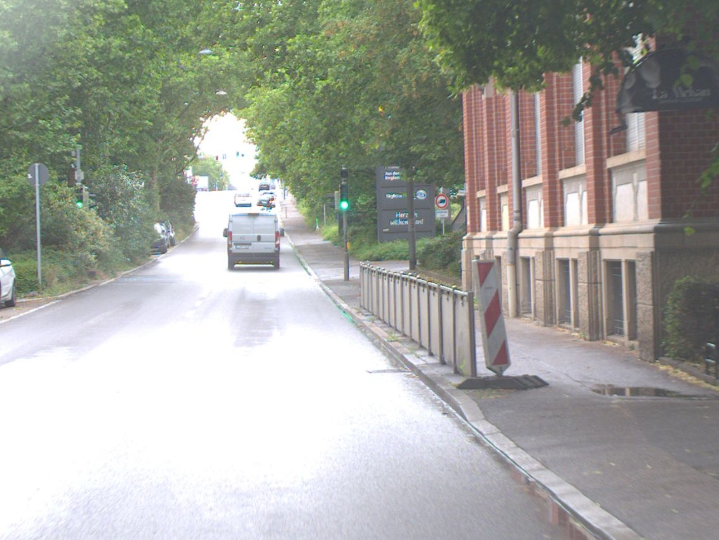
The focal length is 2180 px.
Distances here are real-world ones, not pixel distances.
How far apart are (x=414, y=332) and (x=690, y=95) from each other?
13435 mm

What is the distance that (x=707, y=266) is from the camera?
75.8 feet

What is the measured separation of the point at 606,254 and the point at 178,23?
53.6 metres

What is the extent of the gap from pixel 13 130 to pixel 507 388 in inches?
1391

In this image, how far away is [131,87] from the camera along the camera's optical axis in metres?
71.8

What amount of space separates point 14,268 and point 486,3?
27.1m

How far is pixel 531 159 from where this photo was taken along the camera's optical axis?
120ft

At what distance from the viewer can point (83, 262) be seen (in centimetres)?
5762

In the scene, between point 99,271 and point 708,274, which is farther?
point 99,271

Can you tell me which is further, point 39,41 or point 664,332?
point 39,41

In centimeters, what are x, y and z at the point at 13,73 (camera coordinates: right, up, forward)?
(-828, 467, 5194)

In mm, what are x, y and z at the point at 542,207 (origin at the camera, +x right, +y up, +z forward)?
(3053, 1032, 36357)

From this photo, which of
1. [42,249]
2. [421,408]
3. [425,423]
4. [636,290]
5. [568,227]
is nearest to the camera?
[425,423]

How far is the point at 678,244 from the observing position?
23.1 meters

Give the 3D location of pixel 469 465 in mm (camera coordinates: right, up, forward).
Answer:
(773, -1371, 15397)

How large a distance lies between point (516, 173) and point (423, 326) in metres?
9.23

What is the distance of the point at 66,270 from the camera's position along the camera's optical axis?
52891mm

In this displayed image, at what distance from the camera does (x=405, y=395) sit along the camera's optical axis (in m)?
22.0

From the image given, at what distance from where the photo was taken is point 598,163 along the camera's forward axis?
3179cm

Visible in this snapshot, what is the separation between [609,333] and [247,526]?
53.0 ft

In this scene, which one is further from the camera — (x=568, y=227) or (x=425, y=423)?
(x=568, y=227)

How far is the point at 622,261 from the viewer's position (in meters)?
27.4

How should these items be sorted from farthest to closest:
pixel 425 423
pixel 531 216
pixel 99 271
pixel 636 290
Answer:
pixel 99 271 → pixel 531 216 → pixel 636 290 → pixel 425 423
